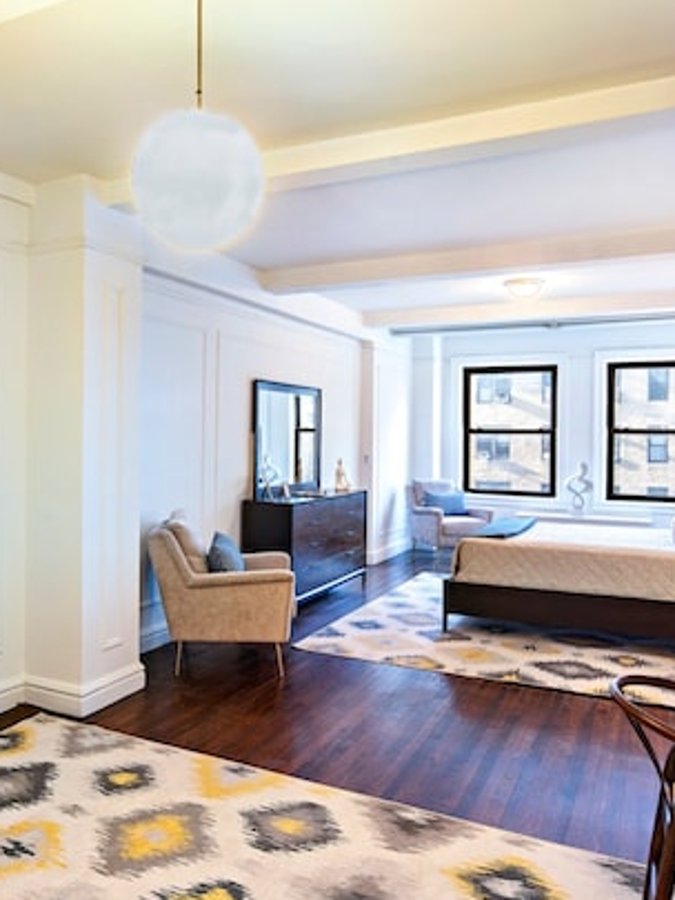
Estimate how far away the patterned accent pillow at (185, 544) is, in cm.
432.8
